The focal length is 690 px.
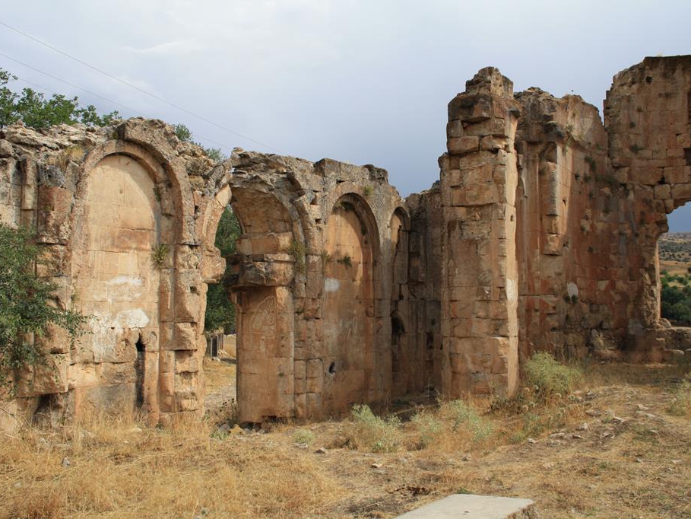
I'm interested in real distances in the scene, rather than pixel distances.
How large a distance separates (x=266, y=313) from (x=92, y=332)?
3.82m

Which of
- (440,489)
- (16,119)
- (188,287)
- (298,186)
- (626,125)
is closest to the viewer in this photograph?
(440,489)

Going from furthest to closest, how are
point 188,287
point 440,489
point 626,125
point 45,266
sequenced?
point 626,125, point 188,287, point 45,266, point 440,489

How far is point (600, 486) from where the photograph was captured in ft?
21.5

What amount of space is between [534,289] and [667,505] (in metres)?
7.04

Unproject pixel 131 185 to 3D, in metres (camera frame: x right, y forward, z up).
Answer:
(-3.05, 9.83, 1.05)

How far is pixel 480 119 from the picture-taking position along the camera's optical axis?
10.9m

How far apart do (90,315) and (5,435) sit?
1729 millimetres

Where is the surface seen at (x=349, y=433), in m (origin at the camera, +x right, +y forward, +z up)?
(0.05, 9.52, -2.40)

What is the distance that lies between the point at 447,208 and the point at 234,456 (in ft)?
17.7

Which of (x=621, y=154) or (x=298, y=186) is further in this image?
(x=621, y=154)

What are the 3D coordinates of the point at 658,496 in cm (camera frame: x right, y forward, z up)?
(281, 619, -213)

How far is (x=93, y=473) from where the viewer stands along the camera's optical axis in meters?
6.69

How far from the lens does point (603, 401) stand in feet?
32.8

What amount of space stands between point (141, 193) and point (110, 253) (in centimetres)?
104

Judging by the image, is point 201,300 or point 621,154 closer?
point 201,300

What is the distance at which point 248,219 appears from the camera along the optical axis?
12.7 metres

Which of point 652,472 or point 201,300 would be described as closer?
point 652,472

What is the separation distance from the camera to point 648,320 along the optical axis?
47.1 feet

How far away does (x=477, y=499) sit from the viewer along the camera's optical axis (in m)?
5.43

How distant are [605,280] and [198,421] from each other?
9.01 metres

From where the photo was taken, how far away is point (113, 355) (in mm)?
9405

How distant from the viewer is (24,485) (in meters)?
6.47
